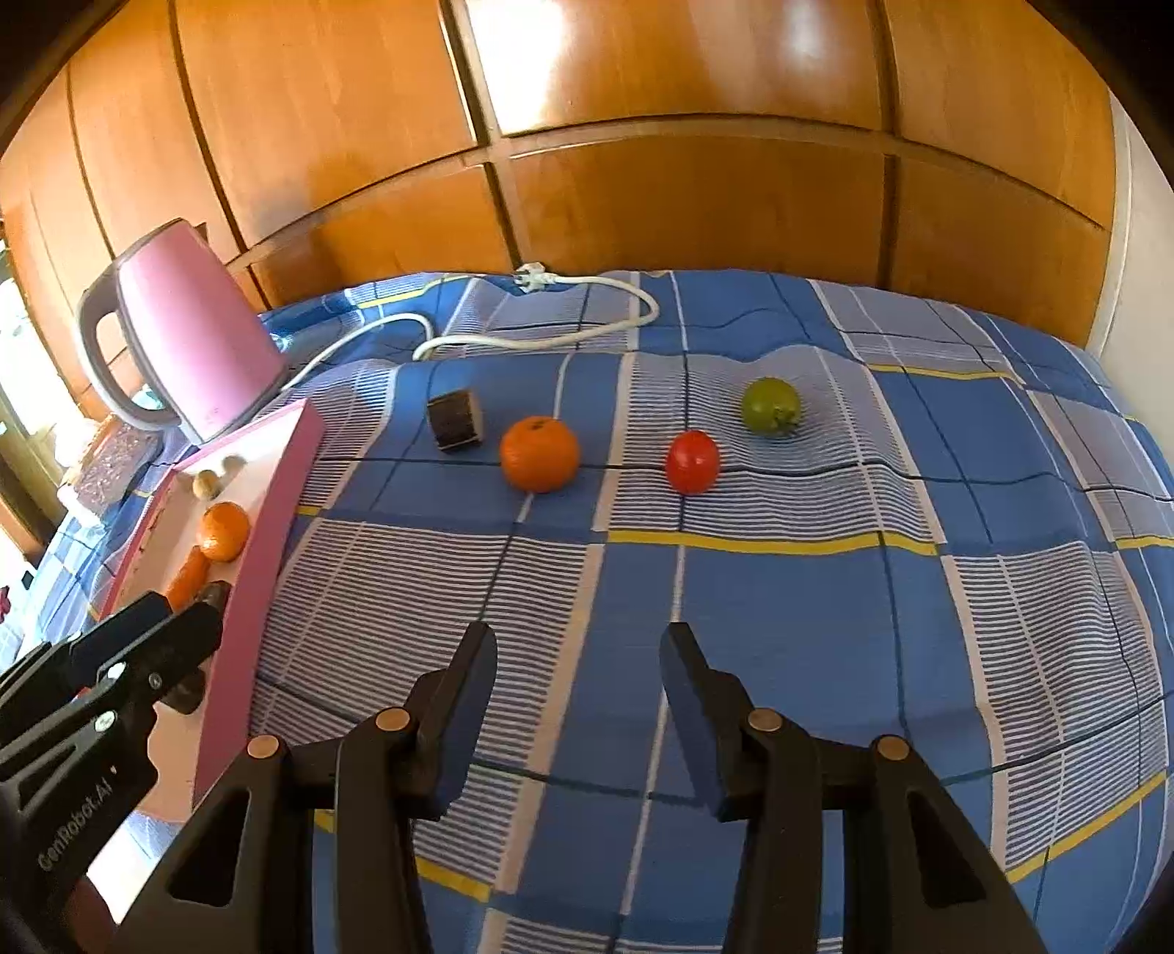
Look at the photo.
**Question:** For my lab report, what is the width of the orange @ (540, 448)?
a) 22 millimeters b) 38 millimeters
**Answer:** b

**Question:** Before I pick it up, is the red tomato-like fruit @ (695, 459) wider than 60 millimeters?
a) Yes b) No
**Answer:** b

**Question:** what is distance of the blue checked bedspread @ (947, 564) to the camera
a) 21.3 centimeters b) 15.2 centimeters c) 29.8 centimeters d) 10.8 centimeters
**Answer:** b

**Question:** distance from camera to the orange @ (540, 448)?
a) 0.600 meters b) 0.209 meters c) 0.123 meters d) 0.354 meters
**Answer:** b

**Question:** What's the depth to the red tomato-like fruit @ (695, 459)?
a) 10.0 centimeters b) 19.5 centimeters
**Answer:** b

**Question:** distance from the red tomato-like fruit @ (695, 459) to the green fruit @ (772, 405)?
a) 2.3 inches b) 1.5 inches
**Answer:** a

